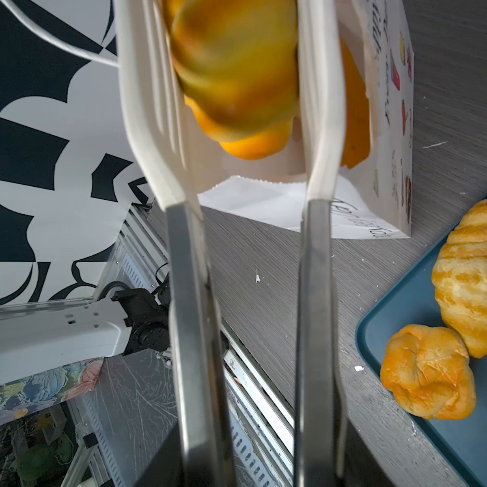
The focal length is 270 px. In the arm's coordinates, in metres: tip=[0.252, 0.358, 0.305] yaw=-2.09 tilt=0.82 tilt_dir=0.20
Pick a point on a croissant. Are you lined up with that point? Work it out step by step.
Croissant: at (477, 274)
Going straight down, the gripper lands at: (260, 402)
Offset right in the picture ~ 0.076 m
Offset up in the picture ~ 0.043 m
Picture right, in the arm's axes = (cos(yaw), sin(yaw)) = (cos(-2.09), sin(-2.09)) = (-0.496, -0.868)
Picture up, in the arm's axes = (-sin(yaw), cos(yaw)) = (0.868, -0.496)
Move = offset right * picture right + offset up * picture up = 0.076 * (-0.496, -0.868) + 0.043 * (0.868, -0.496) = (0.000, -0.087) m
Goal = tip + move = (0.252, 0.358) + (0.000, -0.087) = (0.252, 0.271) m
Distance to move = sqrt(0.000**2 + (-0.087)**2) = 0.087 m
Lined up (within 0.02 m)? 0.087 >= 0.02, so no
